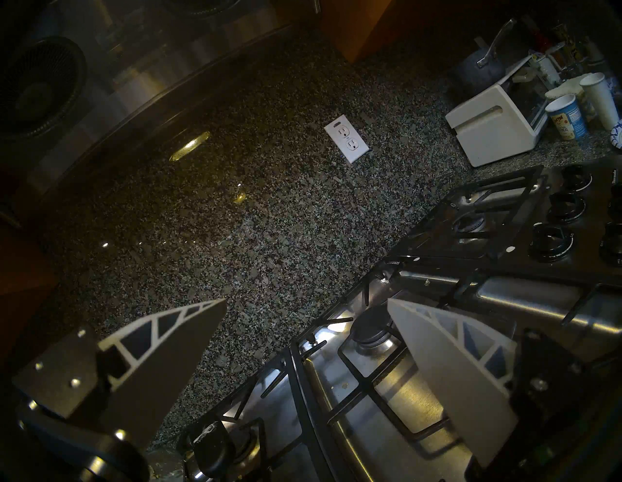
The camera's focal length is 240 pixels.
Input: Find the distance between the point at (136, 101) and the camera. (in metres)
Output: 0.420
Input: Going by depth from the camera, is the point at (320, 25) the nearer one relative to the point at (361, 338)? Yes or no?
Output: No.
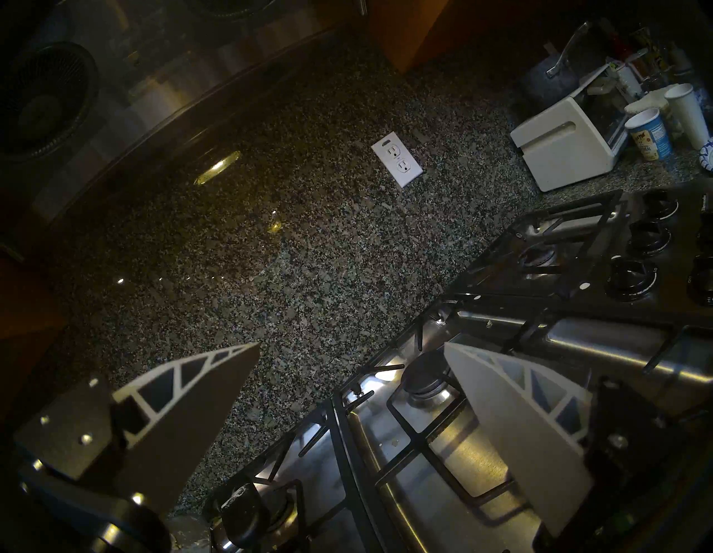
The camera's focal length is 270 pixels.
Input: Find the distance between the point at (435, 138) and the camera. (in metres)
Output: 0.606
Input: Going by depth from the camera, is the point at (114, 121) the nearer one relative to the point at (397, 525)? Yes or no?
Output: No.
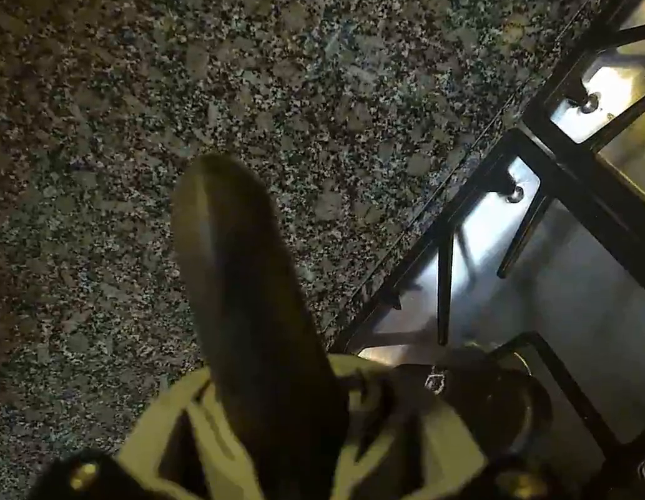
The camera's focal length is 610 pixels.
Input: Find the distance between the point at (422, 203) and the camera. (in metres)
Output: 0.541
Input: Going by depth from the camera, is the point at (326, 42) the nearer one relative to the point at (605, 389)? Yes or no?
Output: No.
